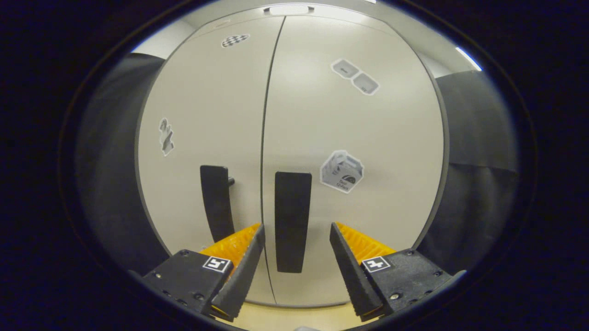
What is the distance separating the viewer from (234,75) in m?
0.137

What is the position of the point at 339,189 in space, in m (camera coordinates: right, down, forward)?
(0.048, 0.025, 0.152)

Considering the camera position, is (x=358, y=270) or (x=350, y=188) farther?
(x=350, y=188)

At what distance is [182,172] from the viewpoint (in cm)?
15.2

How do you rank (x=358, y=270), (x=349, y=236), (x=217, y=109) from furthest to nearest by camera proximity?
(x=217, y=109) → (x=349, y=236) → (x=358, y=270)

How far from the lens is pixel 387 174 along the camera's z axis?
14.8 centimetres

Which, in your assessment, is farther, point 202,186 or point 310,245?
point 310,245

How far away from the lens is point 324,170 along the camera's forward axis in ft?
0.492

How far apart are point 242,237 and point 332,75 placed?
0.216 m

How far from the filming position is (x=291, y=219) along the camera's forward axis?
134 millimetres

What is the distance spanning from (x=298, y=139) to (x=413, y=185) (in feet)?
0.540

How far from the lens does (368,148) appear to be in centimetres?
14.5

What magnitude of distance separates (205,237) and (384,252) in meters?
0.229

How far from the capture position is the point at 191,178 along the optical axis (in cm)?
15.4

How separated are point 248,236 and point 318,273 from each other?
14.9cm

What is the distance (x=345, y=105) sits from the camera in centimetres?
14.0

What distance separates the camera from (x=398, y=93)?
133mm

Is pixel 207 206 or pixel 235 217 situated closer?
pixel 207 206

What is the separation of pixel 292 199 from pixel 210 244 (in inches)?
6.82

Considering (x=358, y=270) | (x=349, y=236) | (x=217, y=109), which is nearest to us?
(x=358, y=270)

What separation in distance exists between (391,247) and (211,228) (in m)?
0.256

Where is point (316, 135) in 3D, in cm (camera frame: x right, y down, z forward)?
(2.1, -3.9, 14.5)

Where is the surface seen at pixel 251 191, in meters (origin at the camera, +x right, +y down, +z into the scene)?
(-0.050, 0.029, 0.161)
